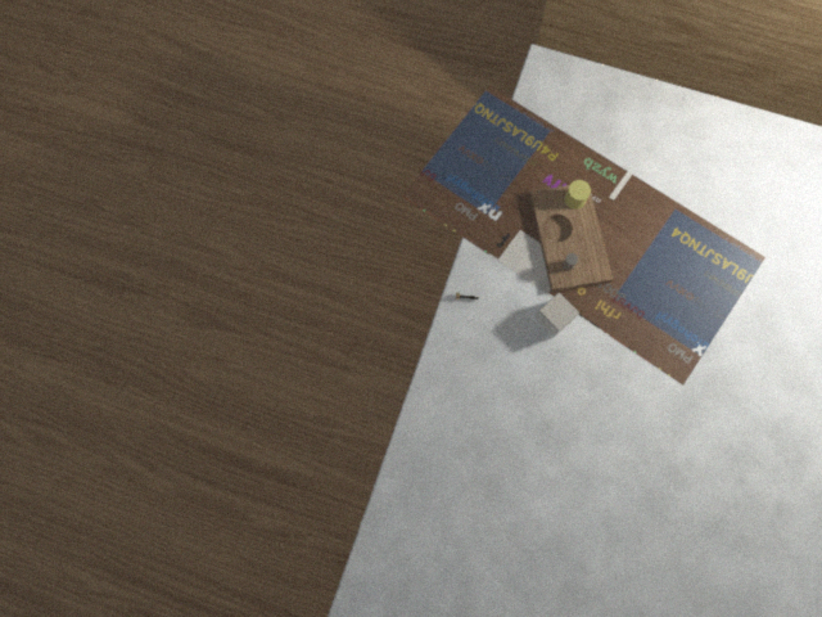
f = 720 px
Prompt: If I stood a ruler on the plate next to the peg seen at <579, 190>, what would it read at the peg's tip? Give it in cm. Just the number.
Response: 4

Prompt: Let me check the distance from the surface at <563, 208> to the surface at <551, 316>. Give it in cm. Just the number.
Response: 19

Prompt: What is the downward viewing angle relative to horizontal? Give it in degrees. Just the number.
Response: 75

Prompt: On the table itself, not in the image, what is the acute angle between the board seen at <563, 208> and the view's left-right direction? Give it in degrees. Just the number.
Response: 81

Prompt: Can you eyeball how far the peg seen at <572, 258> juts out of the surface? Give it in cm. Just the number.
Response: 3

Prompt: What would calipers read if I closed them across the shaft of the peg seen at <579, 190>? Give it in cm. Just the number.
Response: 3

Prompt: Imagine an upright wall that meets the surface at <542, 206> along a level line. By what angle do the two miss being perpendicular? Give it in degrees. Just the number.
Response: 1

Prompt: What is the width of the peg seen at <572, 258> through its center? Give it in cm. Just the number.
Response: 2

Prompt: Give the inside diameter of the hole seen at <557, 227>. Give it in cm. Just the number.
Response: 5

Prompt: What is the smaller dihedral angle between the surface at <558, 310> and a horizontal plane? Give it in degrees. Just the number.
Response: 0

